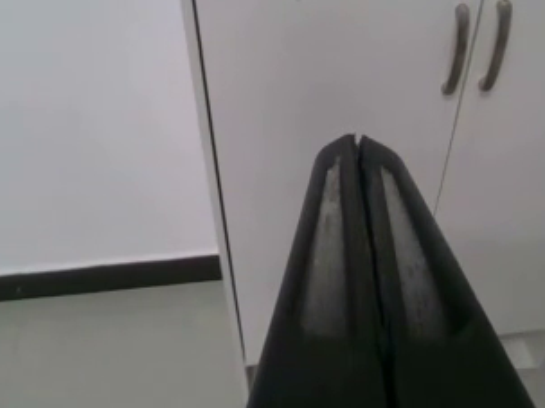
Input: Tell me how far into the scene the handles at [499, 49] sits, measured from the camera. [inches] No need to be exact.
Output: approximately 22in
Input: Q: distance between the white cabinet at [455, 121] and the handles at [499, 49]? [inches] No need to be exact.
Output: approximately 4in
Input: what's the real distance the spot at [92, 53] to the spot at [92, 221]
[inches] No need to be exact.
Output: approximately 14in
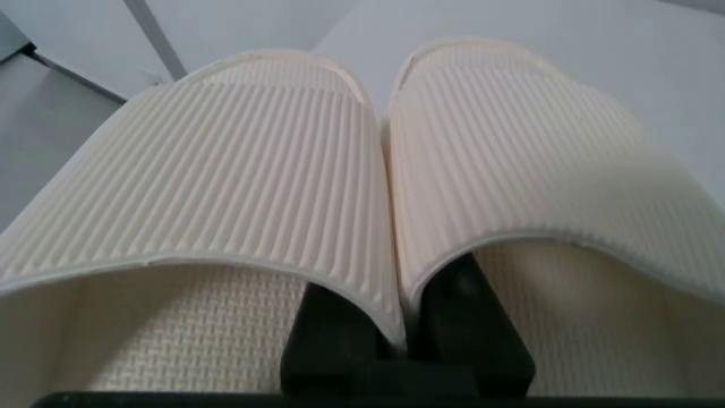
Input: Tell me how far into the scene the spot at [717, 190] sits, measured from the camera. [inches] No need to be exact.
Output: approximately 10in
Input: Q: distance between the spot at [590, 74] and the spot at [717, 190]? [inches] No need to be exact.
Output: approximately 5in
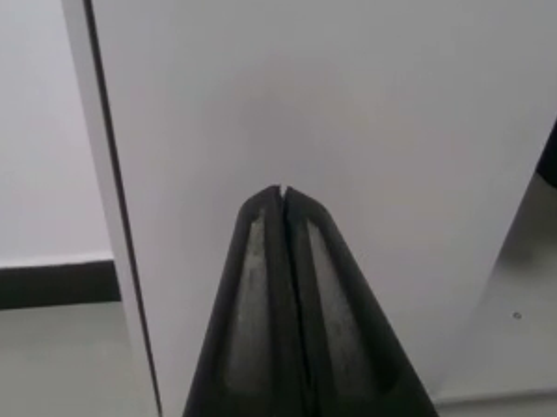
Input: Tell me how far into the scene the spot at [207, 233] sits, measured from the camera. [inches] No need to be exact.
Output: approximately 15in
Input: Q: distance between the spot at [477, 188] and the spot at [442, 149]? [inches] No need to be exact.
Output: approximately 2in
